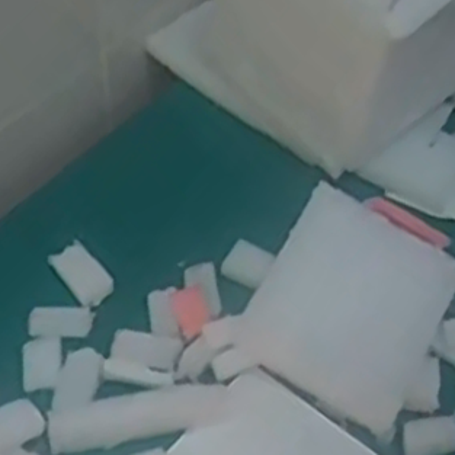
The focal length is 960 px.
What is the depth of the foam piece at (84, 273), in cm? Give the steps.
Endpoints: (64, 249), (103, 299)
Real span ≈ 5.7 cm
Apparent span = sqrt((103 - 64)^2 + (299 - 249)^2) = 63 px
Distance from the camera = focal length * real span / apparent span = 960 * 5.7 / 63 = 86.9 cm
